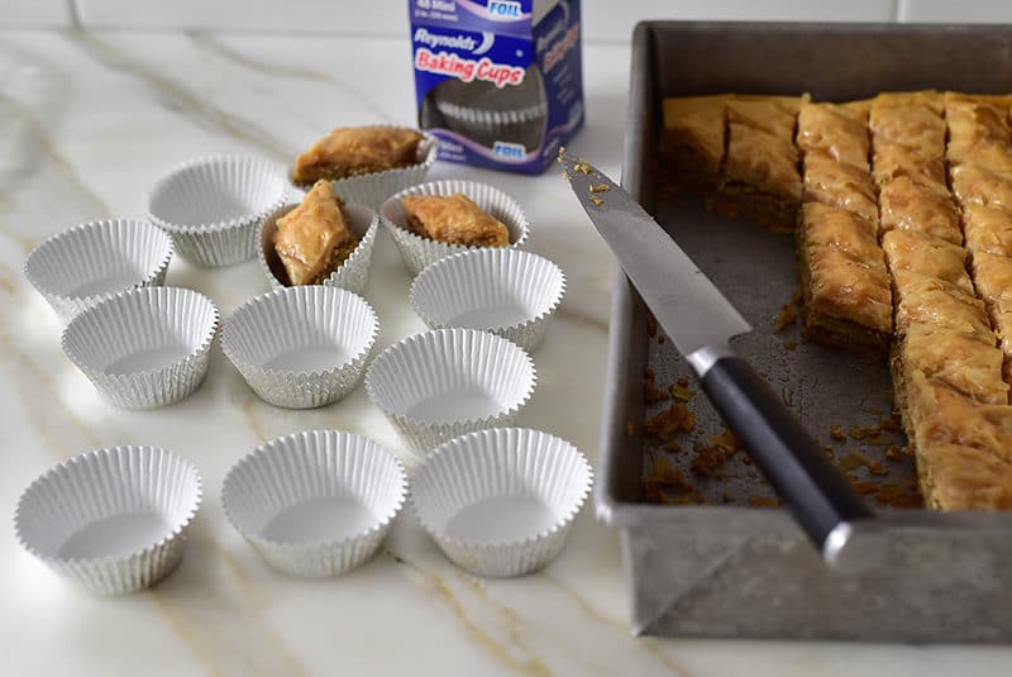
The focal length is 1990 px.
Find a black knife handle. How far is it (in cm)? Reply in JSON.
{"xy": [783, 452], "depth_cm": 47.6}
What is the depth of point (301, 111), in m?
0.74
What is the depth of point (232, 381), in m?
0.59
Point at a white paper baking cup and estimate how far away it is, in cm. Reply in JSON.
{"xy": [110, 516], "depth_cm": 54.0}
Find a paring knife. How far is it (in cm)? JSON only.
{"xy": [719, 362], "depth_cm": 50.7}
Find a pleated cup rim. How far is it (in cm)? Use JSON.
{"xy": [90, 459], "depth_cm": 54.1}
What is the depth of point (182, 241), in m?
0.64
